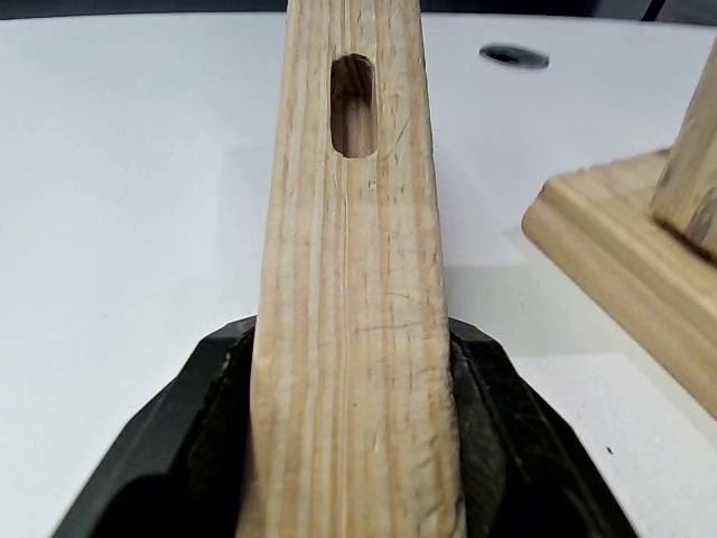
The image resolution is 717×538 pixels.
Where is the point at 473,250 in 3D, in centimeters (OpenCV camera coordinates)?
(5.1, -1.9, 15.3)

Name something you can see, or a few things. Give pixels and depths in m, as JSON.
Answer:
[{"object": "loose leg", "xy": [352, 224], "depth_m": 0.082}]

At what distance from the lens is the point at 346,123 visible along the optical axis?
0.339 ft

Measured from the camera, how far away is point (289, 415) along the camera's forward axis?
6.8 centimetres

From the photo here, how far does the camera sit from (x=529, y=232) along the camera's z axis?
0.160 meters

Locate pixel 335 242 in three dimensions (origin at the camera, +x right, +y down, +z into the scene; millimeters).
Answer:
(-6, -12, 81)

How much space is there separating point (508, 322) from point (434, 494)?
0.084 m

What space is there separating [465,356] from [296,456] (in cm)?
3.9

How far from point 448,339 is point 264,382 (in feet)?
0.130

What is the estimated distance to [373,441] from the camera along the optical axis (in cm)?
6.6

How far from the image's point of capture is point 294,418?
67mm

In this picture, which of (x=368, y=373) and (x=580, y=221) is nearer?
(x=368, y=373)

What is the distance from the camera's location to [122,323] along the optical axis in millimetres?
126

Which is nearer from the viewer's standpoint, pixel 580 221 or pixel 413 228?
pixel 413 228

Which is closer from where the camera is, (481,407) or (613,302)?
(481,407)

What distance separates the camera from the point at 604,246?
0.132 m

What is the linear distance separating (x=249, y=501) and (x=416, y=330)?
0.046 m

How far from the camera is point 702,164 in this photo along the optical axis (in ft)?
0.343
